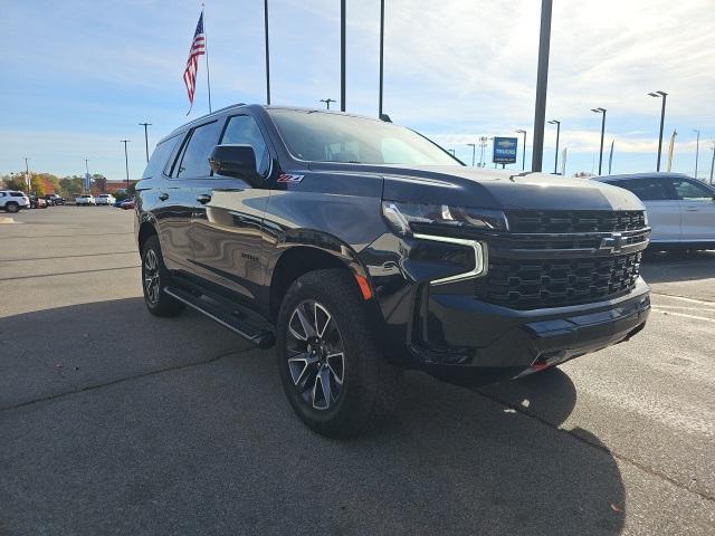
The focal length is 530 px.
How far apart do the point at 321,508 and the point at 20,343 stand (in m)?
3.80

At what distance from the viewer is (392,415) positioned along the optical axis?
3281mm

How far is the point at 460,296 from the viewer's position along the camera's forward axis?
237cm

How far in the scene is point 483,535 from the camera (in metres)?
2.17

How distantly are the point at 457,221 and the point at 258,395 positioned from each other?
1943 mm

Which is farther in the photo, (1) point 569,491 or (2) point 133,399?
(2) point 133,399

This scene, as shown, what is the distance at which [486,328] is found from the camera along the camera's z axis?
2.36 m

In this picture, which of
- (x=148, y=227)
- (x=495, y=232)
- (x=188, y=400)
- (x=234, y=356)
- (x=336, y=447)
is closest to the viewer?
(x=495, y=232)

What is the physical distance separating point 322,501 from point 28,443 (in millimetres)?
1708

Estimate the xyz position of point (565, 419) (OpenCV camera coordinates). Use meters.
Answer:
(1.28, 0.93, 3.28)

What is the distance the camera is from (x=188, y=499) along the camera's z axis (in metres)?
2.41

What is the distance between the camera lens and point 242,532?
2.19 m

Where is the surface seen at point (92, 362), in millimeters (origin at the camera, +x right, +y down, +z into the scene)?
(-2112, 751, 4246)

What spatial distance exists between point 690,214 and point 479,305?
9920 mm

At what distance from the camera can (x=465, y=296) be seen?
2371 millimetres

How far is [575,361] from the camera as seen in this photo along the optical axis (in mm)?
4387

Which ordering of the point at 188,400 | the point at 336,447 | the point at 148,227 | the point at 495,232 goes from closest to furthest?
the point at 495,232
the point at 336,447
the point at 188,400
the point at 148,227

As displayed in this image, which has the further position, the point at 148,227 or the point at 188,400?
the point at 148,227

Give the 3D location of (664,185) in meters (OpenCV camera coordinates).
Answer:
(5.93, -1.59, 10.31)

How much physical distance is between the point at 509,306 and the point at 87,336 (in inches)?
164

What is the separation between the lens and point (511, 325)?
2350 millimetres

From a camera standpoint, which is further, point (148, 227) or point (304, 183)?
point (148, 227)

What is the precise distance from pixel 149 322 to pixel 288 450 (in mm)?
3312
